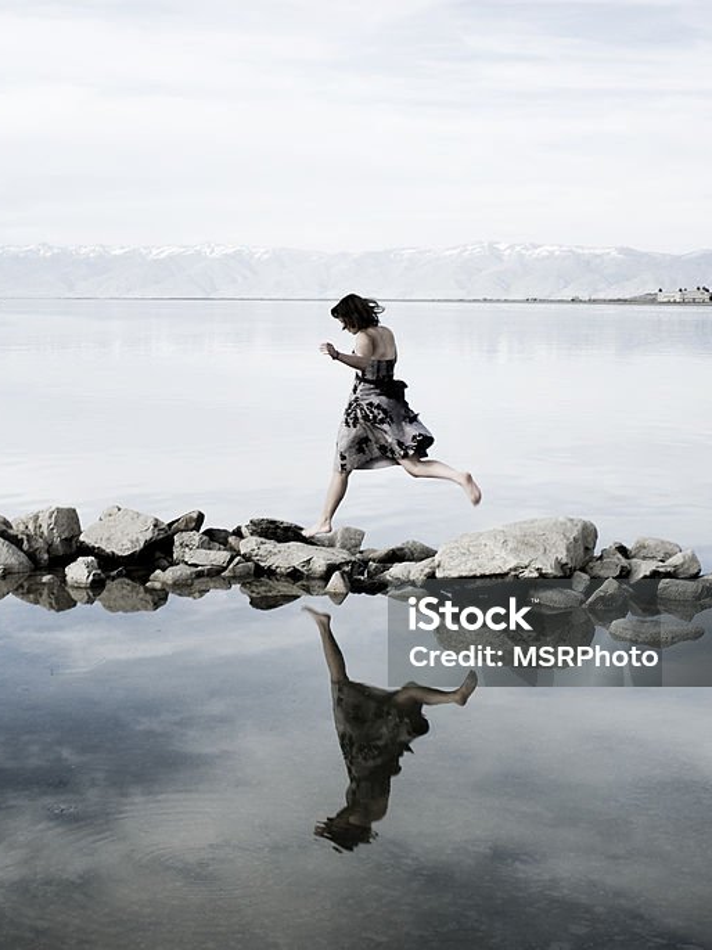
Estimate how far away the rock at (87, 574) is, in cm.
1045.3
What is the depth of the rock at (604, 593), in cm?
968.0
